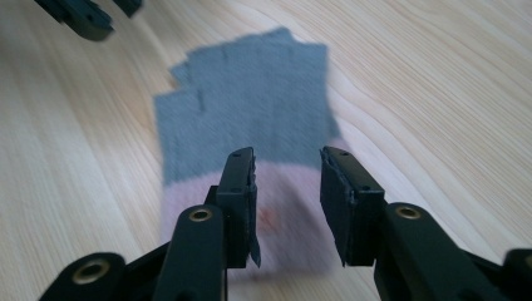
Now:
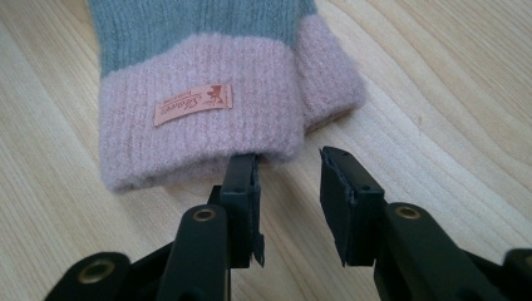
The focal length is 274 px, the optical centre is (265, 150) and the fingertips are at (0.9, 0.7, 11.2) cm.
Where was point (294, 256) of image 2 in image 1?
out of view
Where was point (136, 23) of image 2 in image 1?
[194, 139]
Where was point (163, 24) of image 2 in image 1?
[217, 144]
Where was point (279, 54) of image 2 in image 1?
[313, 180]
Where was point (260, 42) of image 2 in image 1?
[297, 166]
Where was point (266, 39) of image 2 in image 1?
[302, 164]
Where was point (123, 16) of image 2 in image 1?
[184, 133]
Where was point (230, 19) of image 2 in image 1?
[274, 147]
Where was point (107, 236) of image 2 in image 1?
out of view
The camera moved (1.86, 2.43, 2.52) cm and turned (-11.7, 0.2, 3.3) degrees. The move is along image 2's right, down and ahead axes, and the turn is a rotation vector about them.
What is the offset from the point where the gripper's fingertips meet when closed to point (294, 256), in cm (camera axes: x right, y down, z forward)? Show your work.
Match in image 1: out of view, so can't triangulate
Depth ≈ 12.4 cm
Right of the camera = (x - centre x) × depth / focal length = (294 - 265) × 12.4 / 274 = 1.3 cm
Down from the camera = (y - centre y) × depth / focal length = (256 - 150) × 12.4 / 274 = 4.8 cm
From the fingertips = (right, down, depth) - fingertips = (1.3, 4.8, 12.4) - (0.9, 0.7, 11.2) = (0.4, 4.1, 1.2) cm
If I closed now, would that point be between the fingertips? no
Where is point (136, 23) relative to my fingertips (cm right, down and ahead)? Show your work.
Match in image 1: (194, 139)
Lens distortion: small
Without the rotation = (194, 139) rotated by (11.7, -0.2, -3.3) degrees = (189, 86)
Disparity in y = 86 - 23 = 63 px
Pixels from centre = 86 - 150 = -64 px
Depth = (focal length × move down - pixels from centre × move ahead) / disparity = (274 × 2.43 - (-64) × 2.52) / 63 = (665.82 - (-161.28)) / 63 = 827.1 / 63 = 13.1 cm
Right of the camera = (x - centre x) × depth / focal length = (136 - 265) × 13.1 / 274 = -6.2 cm
Down from the camera = (y - centre y) × depth / focal length = (23 - 150) × 13.1 / 274 = -6.1 cm
From the fingertips = (right, down, depth) - fingertips = (-6.2, -6.1, 13.1) - (0.9, 0.7, 11.2) = (-7.1, -6.8, 1.9) cm
If I closed now, would that point be between the fingertips? no
